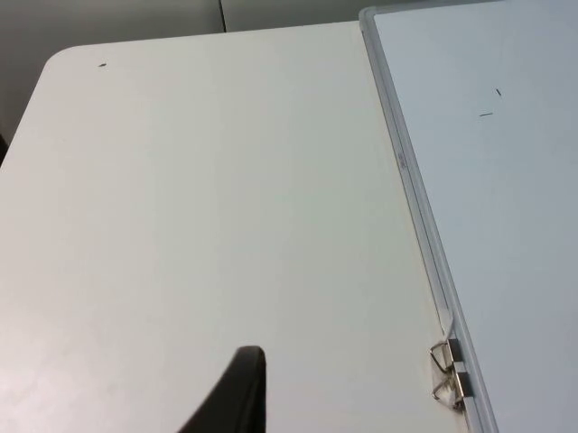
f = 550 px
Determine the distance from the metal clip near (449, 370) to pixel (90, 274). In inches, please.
approx 12.4 inches

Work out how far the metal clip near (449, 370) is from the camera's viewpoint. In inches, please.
The metal clip near (449, 370) sits about 16.2 inches away.

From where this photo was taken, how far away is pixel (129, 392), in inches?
Pixel (129, 392) sits about 16.7 inches away.

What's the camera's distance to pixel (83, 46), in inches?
30.0 inches or so.

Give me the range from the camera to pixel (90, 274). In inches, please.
Maybe 19.7 inches.

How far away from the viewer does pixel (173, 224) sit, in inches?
21.0 inches from the camera.

